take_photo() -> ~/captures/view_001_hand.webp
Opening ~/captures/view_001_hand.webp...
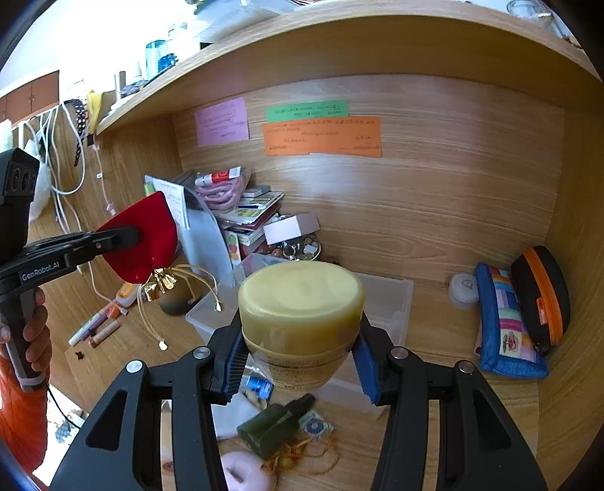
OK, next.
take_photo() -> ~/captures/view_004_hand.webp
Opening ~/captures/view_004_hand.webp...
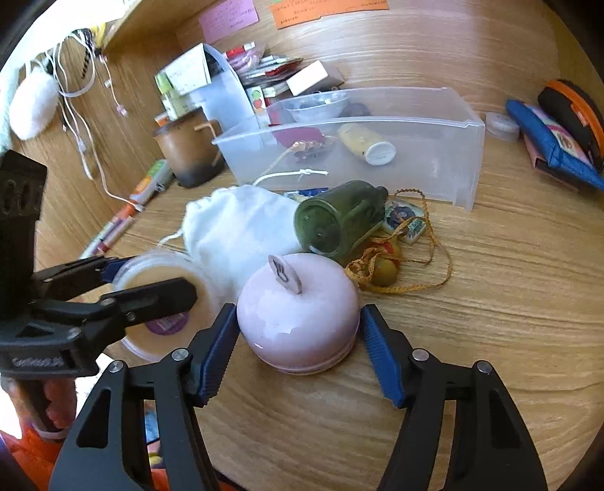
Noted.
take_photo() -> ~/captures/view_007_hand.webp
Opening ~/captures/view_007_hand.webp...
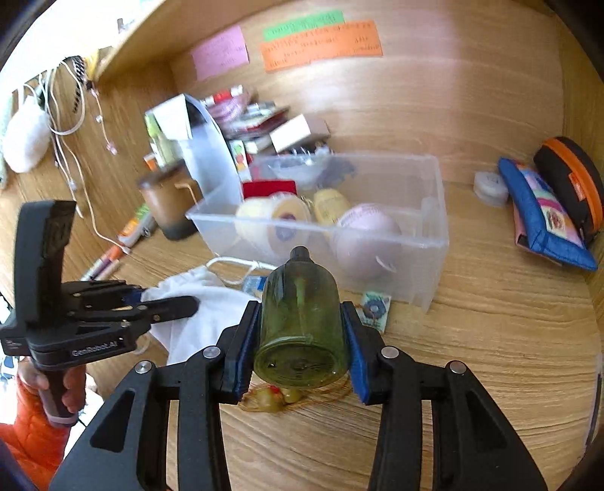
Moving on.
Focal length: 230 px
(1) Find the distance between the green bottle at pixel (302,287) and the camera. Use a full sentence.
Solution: The green bottle at pixel (302,287) has a depth from the camera of 11 cm.
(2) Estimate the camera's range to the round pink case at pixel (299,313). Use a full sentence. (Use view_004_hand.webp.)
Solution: The camera is separated from the round pink case at pixel (299,313) by 9 cm.
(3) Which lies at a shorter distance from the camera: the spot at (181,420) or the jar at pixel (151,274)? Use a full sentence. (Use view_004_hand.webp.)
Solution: The nearer to the camera, of the spot at (181,420) and the jar at pixel (151,274), is the spot at (181,420).
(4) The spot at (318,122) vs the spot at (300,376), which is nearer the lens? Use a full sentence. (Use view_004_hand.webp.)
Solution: From the camera's viewpoint, the closer of the spot at (318,122) and the spot at (300,376) is the spot at (300,376).
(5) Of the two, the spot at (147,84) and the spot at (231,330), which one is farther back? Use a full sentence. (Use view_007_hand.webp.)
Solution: Of the spot at (147,84) and the spot at (231,330), the more distant from the viewpoint is the spot at (147,84).
